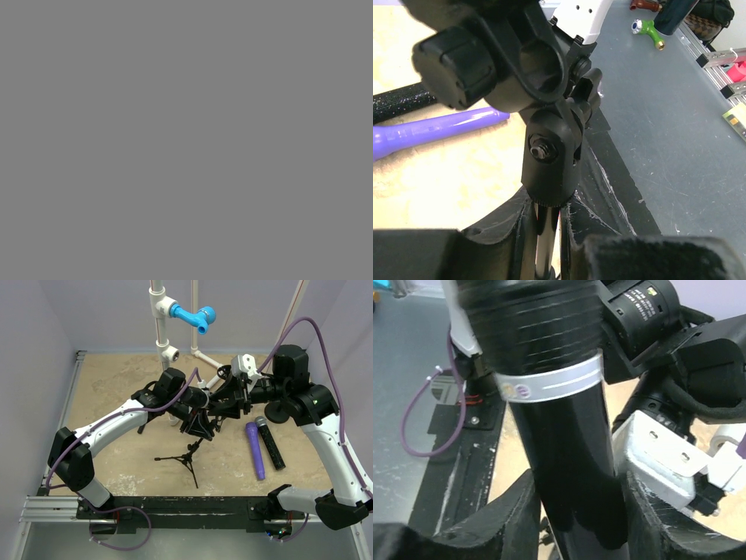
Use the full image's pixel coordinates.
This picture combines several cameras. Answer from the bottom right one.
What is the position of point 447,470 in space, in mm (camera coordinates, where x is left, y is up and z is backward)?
(190, -86, -578)

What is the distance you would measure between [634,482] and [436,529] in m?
0.480

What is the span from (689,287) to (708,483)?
73.1cm

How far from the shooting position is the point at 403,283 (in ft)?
2.649

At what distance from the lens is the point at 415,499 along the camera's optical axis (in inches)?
21.67

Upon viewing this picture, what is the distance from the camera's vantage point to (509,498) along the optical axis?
0.108 metres

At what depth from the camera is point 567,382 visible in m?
0.097

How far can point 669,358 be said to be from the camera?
0.727 feet

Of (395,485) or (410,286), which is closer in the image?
(395,485)

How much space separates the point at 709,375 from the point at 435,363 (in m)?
0.619

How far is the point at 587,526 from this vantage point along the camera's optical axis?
12.1 centimetres

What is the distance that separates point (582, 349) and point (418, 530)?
51.9 cm

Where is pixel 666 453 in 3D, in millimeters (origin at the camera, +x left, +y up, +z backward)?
(-53, -17, -157)

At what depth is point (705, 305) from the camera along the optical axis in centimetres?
78.6

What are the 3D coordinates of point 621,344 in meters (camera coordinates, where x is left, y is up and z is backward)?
(-0.046, 0.056, -0.239)

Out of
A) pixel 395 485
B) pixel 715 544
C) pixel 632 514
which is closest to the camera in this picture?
pixel 715 544

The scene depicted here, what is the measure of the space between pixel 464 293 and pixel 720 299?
838mm

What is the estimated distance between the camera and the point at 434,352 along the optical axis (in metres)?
0.721

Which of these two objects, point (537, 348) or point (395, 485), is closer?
point (537, 348)

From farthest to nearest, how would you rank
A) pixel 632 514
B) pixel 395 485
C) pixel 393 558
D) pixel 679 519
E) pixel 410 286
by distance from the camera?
1. pixel 410 286
2. pixel 395 485
3. pixel 632 514
4. pixel 679 519
5. pixel 393 558

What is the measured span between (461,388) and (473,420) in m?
0.069

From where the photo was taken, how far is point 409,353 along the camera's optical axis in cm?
71.7
